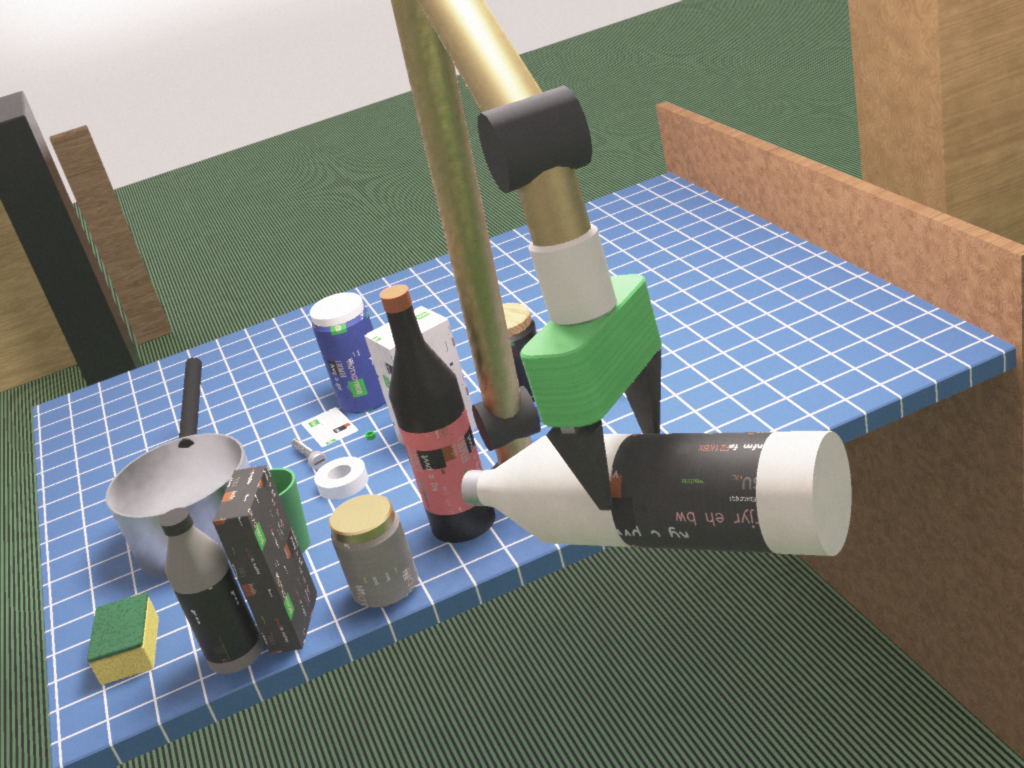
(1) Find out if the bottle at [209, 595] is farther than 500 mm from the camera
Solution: yes
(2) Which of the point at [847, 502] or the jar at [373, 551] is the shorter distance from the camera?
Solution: the point at [847, 502]
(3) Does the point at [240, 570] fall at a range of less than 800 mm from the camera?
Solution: no
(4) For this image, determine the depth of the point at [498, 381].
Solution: 1276 mm
